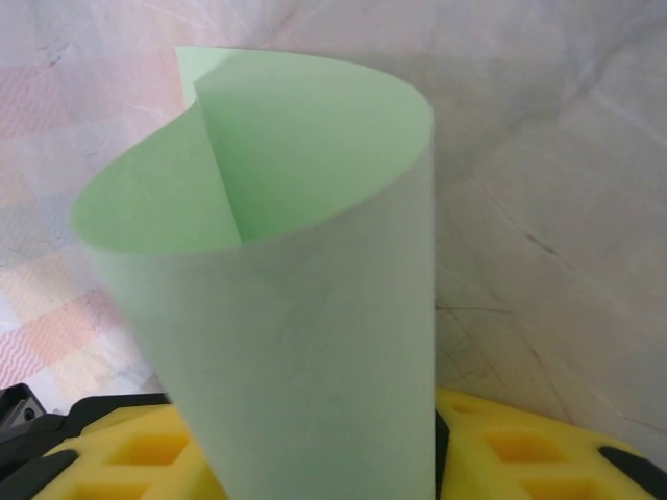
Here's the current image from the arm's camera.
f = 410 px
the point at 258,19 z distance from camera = 2.9 inches
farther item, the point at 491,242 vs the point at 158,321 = the point at 491,242
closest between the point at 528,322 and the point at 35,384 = the point at 528,322
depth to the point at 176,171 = 2.8 inches
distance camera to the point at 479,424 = 2.7 inches
